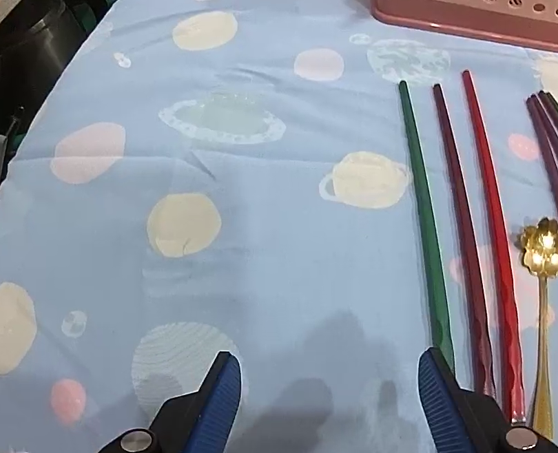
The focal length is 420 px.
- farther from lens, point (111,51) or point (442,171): point (111,51)
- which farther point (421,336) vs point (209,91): point (209,91)
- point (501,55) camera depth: 24.3 centimetres
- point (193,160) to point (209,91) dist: 5.2 centimetres
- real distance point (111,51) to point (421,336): 27.2 centimetres
